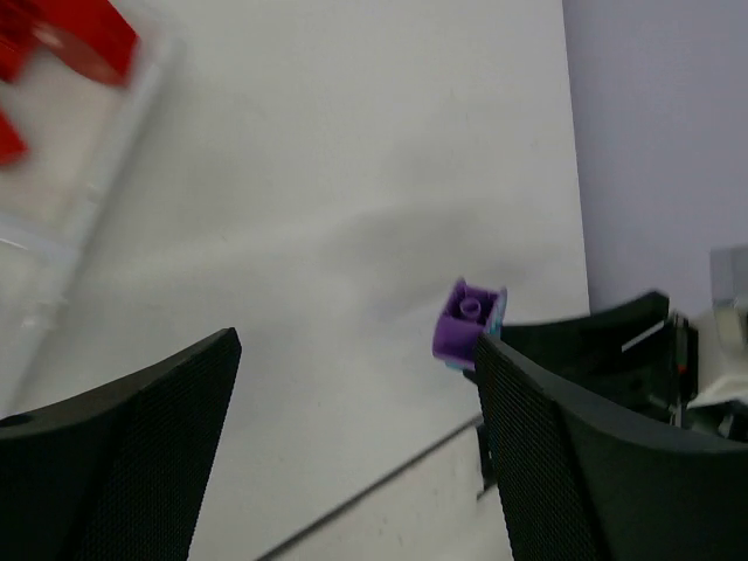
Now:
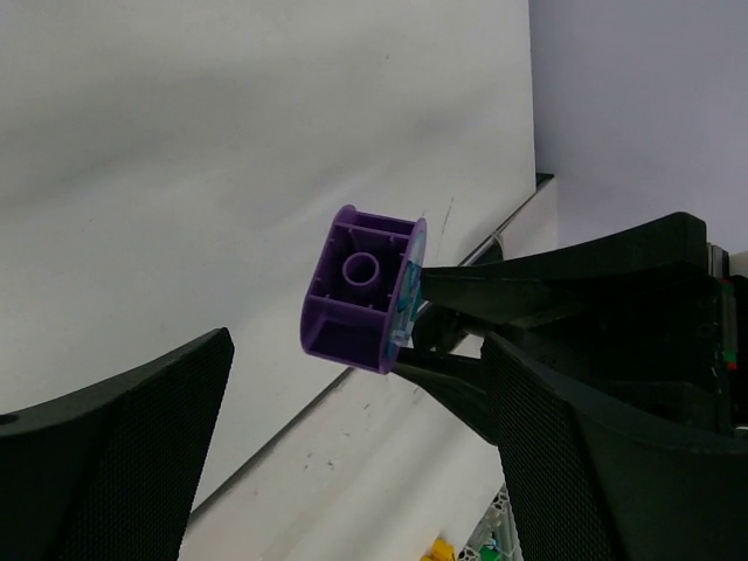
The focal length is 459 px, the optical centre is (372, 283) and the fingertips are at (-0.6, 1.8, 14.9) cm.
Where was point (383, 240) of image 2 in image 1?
[484, 295]
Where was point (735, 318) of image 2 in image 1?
[686, 345]
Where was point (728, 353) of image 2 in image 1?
[680, 360]
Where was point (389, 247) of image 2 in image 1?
[487, 299]
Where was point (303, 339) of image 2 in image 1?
[435, 344]
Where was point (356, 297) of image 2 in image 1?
[467, 319]
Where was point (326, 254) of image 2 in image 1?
[450, 299]
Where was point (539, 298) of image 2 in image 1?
[577, 345]
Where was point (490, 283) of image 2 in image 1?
[545, 330]
